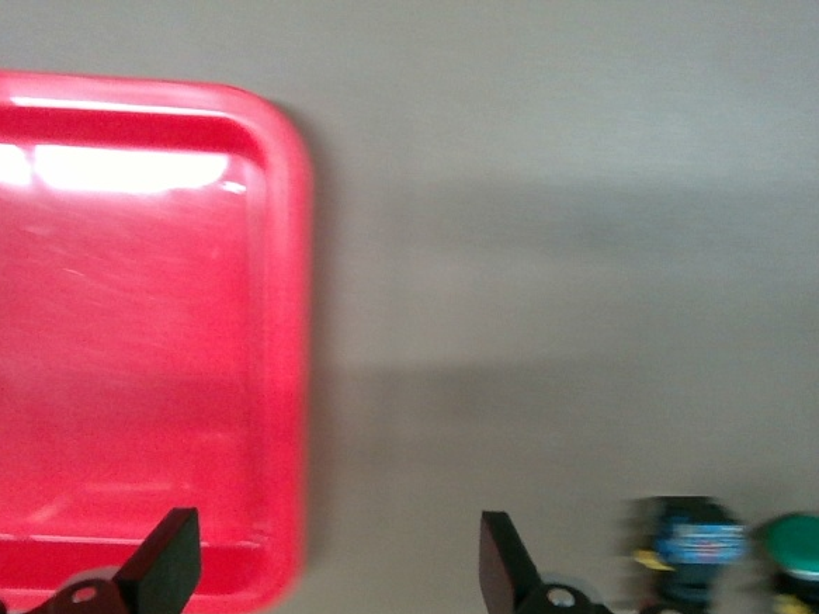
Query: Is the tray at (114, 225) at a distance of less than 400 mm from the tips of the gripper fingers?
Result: yes
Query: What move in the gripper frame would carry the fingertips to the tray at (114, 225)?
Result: left: 115 mm, then up: 110 mm, then forward: 107 mm
